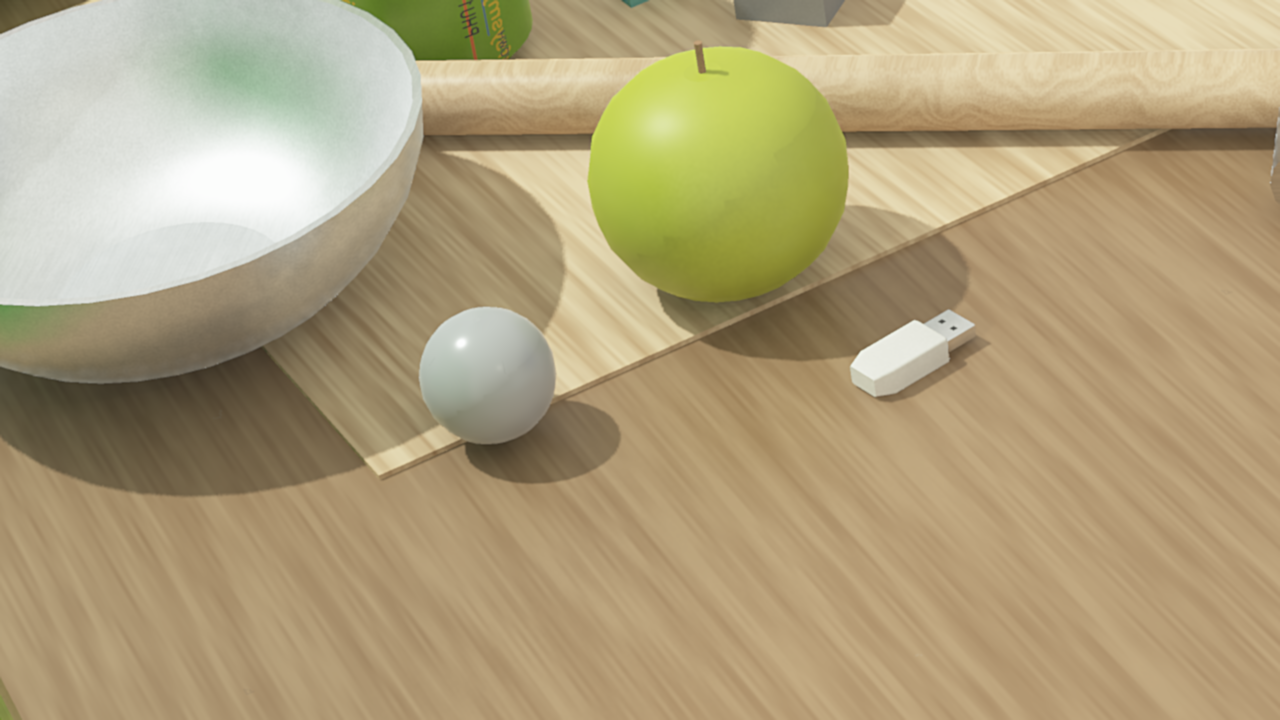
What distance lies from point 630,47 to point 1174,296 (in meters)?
0.247

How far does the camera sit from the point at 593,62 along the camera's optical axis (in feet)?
3.863

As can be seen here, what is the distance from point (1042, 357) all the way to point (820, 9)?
0.212 m

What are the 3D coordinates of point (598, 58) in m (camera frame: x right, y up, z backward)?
(-0.014, 0.104, -1.229)

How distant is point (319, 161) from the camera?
3.834 feet

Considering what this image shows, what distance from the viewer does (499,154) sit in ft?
3.897

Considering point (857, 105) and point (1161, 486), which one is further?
point (857, 105)

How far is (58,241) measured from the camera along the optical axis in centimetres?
117.0

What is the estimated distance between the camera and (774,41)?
1222mm

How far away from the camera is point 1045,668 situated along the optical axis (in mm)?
942

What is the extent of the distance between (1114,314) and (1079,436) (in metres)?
0.060

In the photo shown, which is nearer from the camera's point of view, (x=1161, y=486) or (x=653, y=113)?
(x=1161, y=486)

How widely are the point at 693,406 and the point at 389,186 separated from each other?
11.4cm

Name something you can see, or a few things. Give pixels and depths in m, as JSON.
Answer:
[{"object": "bowl", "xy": [192, 177], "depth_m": 1.185}]

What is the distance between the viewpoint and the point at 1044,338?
3.485ft

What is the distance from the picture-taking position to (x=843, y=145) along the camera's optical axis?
1081mm

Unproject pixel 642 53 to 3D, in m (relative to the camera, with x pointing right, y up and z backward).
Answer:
(0.001, 0.106, -1.228)

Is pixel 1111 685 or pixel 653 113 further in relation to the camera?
pixel 653 113
